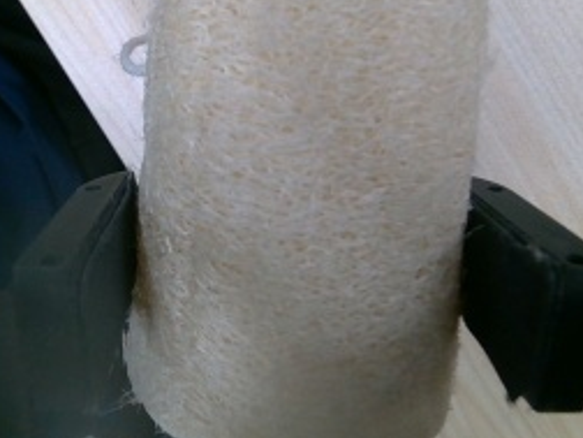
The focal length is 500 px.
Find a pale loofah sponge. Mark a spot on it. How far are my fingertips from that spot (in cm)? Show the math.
Where the fingertips would meet: at (281, 205), depth: about 11.2 cm
Pale loofah sponge: at (315, 40), depth: about 6.6 cm
Forward = object depth - fingertip depth = 6.6 - 11.2 = -4.6 cm
Right of the fingertips: about 0.1 cm
Down from the fingertips: about -2.4 cm
Distance = sqrt(forward^2 + right^2 + down^2) = sqrt((-4.6)^2 + 0.1^2 + (-2.4)^2) = 5.2 cm
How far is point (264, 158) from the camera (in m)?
0.070
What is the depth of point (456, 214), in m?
0.077
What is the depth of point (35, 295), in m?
0.067
